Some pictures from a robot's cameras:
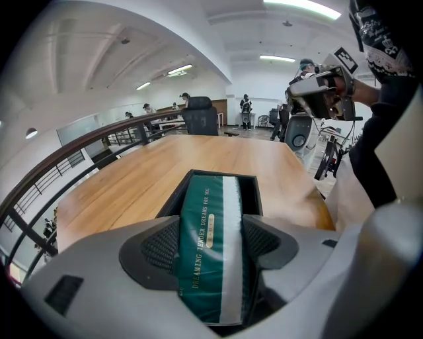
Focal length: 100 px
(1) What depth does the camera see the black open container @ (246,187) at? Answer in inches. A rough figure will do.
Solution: 7 inches.
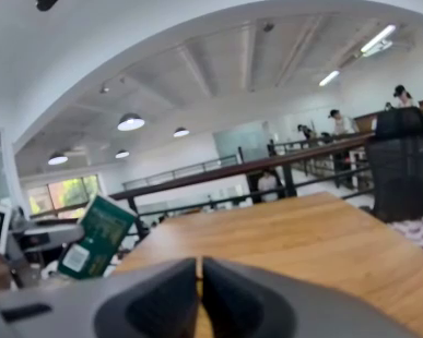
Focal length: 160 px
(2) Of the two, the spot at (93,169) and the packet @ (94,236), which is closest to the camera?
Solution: Looks like the packet @ (94,236).
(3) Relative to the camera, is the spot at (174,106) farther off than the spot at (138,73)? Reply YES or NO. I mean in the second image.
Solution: YES
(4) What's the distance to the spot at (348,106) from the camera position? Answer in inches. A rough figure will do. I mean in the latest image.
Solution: Close to 201 inches.
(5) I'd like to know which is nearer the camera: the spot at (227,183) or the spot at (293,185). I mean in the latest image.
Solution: The spot at (293,185) is closest.
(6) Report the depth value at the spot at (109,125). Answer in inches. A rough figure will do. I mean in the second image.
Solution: The camera is 223 inches from the spot at (109,125).
